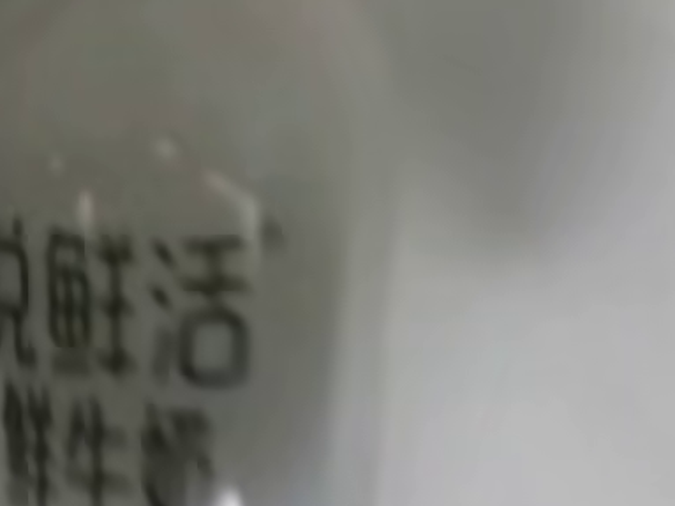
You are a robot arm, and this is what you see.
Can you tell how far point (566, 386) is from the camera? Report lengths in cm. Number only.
17.3
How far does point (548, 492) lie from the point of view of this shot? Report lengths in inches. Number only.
7.0
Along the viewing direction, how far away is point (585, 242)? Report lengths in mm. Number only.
167
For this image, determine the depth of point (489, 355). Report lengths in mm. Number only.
170
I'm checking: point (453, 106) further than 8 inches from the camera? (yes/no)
No
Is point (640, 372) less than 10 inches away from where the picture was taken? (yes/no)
Yes
